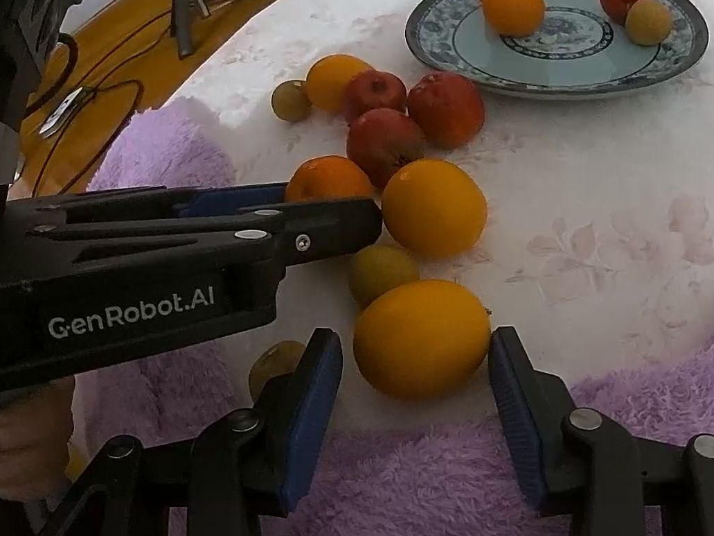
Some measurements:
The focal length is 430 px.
**With a gradient filter shading the upper part of the frame, which of the red apple @ (444,102) or the orange @ (433,209) receives heavier shading?**
The red apple

**If a horizontal line swept down the image from its top edge, which would it touch first, the orange @ (433,209) or the red apple @ (444,102)?**
The red apple

**To move the blue patterned plate @ (579,56) off the picture by the shortest route, should it be slid right or left?**
Right

